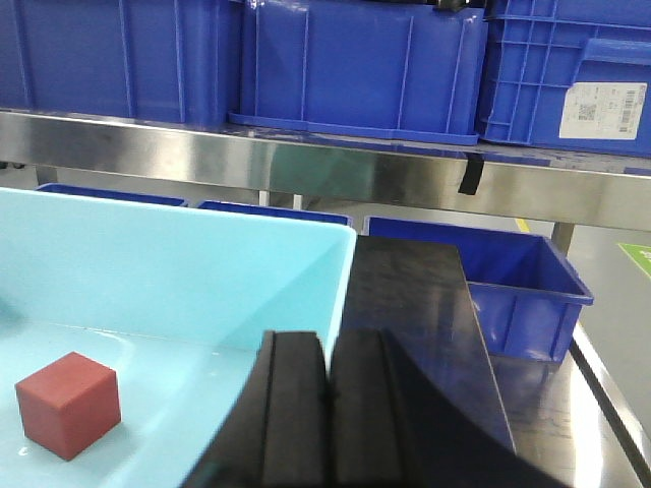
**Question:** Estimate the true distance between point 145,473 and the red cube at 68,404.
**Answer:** Roughly 5.1 centimeters.

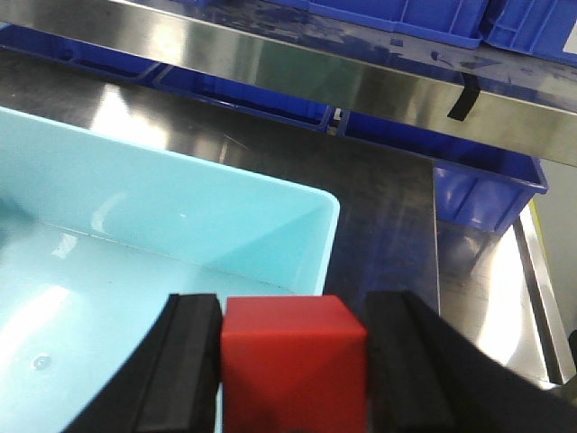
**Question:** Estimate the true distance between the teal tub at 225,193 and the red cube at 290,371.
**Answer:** Roughly 22.2 centimeters.

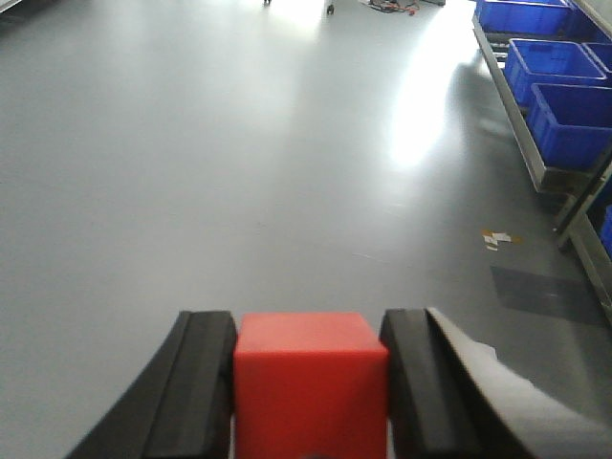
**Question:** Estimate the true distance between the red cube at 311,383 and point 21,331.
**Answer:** Roughly 132.2 centimeters.

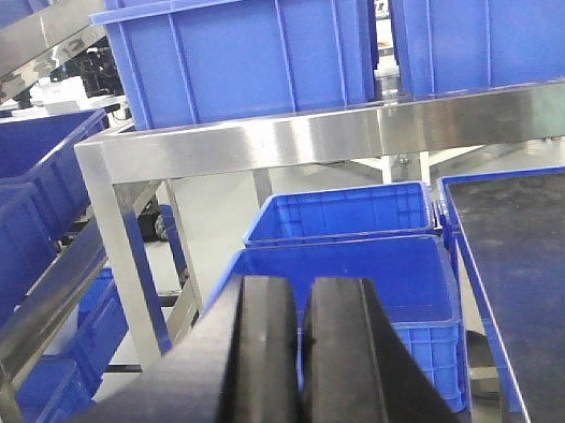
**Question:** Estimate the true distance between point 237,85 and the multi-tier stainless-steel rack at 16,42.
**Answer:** Roughly 52.1 centimeters.

